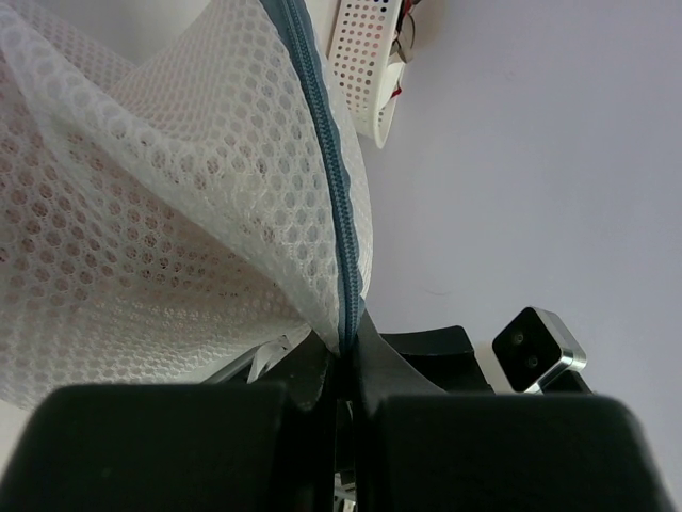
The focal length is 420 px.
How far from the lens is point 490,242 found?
2.425ft

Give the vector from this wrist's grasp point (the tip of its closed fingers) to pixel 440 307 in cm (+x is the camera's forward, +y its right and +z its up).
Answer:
(61.2, 17.2, -7.2)

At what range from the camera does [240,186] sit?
9.0 centimetres

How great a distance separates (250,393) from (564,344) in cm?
24.9

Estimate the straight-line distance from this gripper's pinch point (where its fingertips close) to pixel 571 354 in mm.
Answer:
162

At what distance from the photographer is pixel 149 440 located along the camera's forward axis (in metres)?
0.031

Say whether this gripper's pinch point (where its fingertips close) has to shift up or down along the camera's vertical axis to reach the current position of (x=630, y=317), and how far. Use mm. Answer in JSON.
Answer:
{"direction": "down", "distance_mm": 81}

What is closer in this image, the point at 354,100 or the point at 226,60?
the point at 226,60

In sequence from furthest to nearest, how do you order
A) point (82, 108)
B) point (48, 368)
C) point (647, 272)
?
point (647, 272) → point (48, 368) → point (82, 108)

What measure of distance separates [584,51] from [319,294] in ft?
2.674

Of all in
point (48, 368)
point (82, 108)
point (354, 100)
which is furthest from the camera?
point (354, 100)

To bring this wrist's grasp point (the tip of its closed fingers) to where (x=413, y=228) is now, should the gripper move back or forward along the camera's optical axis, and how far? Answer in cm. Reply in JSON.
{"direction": "forward", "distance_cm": 61.6}

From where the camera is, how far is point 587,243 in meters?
0.704

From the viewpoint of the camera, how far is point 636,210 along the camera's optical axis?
27.03 inches

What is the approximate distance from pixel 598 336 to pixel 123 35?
77.4 cm

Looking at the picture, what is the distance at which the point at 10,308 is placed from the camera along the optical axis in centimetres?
10.3

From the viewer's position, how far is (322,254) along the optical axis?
0.095 metres

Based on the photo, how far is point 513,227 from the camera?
731 mm

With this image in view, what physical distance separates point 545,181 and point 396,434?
778mm

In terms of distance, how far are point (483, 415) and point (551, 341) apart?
0.780 feet

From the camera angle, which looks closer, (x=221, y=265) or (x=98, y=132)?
(x=98, y=132)

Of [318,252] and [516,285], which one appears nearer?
[318,252]

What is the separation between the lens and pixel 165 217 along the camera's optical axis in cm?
10.6

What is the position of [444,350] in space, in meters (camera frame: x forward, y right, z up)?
(0.247, 0.058, -0.055)

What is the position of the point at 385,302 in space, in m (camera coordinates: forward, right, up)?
(0.780, 0.071, -0.083)

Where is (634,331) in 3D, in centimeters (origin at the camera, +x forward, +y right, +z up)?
(69.2, 48.2, -12.3)

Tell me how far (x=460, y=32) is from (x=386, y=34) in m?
0.283
